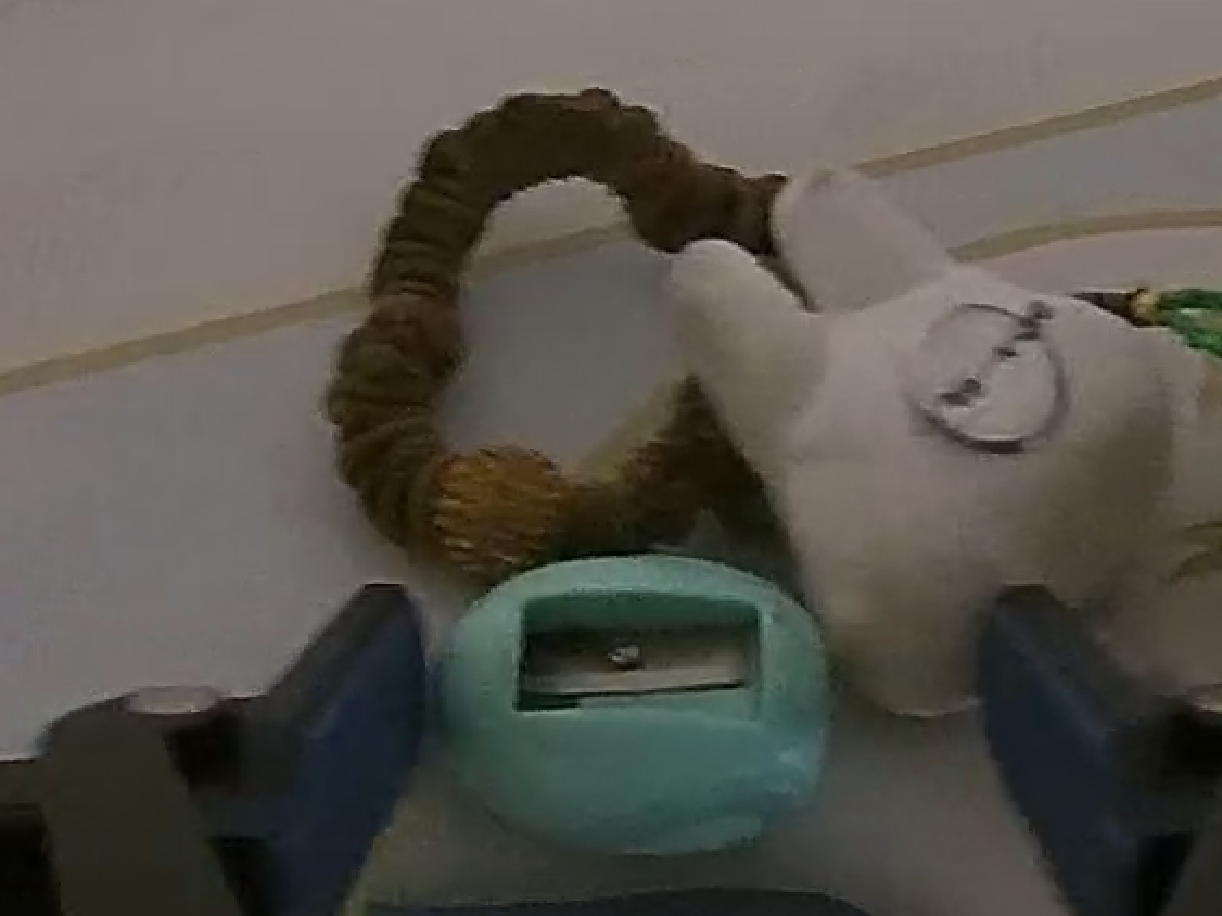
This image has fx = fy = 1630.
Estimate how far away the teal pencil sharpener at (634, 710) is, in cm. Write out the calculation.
Actual size ≈ 2.9 cm
Edges: (634, 556), (634, 858)
Size in the image = 858 - 556 = 302 px
Depth = focal length * actual size / size in the image = 1630 * 2.9 / 302 = 15.7 cm
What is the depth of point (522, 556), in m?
0.171
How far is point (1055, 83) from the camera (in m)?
0.257
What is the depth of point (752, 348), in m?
0.173
